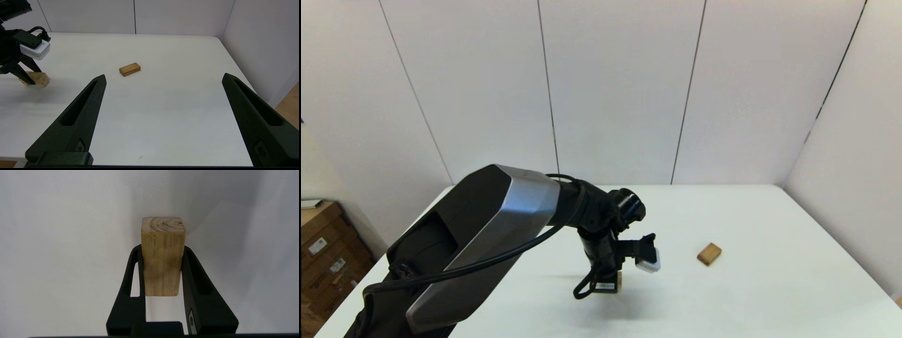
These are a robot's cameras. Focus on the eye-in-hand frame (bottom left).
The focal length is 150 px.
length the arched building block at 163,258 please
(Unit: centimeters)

6 centimeters

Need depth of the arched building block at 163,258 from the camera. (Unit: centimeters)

10 centimeters

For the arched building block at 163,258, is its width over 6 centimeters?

No

